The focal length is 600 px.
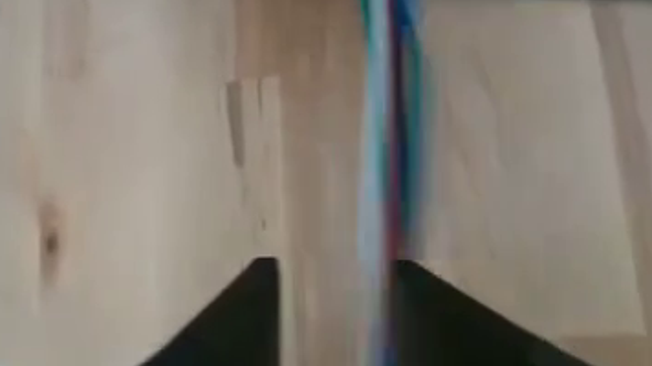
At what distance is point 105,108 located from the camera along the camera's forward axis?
19.6 centimetres

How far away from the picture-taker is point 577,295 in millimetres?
154

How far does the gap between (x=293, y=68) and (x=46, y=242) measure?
0.331 feet

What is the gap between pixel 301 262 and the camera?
172mm

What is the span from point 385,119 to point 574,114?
5.0 centimetres

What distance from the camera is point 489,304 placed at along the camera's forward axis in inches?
6.22

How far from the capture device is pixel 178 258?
0.594 ft

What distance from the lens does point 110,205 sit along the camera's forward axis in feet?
0.622

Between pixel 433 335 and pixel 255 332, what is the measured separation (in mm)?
25

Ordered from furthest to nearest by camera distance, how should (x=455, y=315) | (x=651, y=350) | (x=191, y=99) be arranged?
(x=191, y=99) > (x=651, y=350) > (x=455, y=315)

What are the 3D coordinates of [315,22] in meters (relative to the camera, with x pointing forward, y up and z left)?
(0.184, 0.049, 0.003)

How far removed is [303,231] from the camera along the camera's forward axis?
173 millimetres

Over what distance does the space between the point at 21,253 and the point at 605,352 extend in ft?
0.587

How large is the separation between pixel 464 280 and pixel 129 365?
0.103m

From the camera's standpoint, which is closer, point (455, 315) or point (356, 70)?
point (455, 315)

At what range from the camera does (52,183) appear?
19.6 centimetres

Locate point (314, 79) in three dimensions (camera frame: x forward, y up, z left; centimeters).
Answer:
(18.0, 3.1, 0.4)

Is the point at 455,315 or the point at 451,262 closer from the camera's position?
the point at 455,315

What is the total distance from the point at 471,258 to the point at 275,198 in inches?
2.29

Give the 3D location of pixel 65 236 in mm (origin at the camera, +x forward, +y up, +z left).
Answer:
(192, -18, 87)

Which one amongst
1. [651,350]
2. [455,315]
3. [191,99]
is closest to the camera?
[455,315]

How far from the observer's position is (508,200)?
16.1 cm
